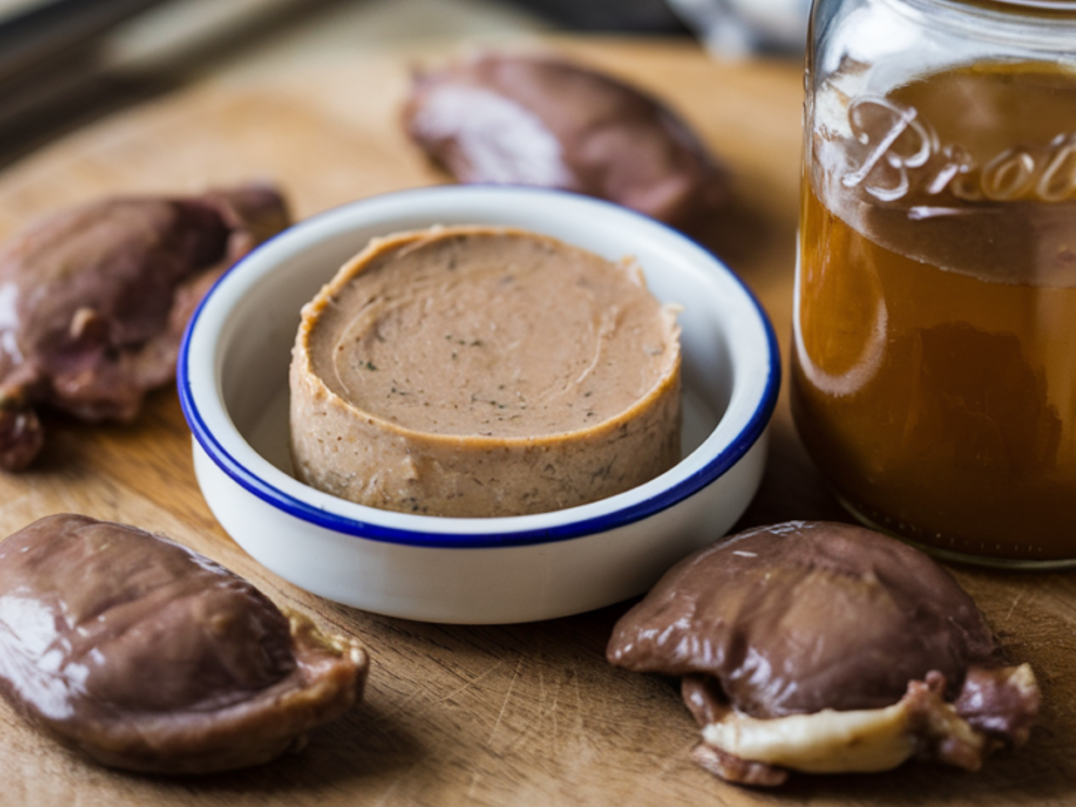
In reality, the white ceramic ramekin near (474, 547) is 89 millimetres wide.
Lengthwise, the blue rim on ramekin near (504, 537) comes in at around 87 millimetres.
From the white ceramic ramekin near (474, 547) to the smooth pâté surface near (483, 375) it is 34 millimetres.
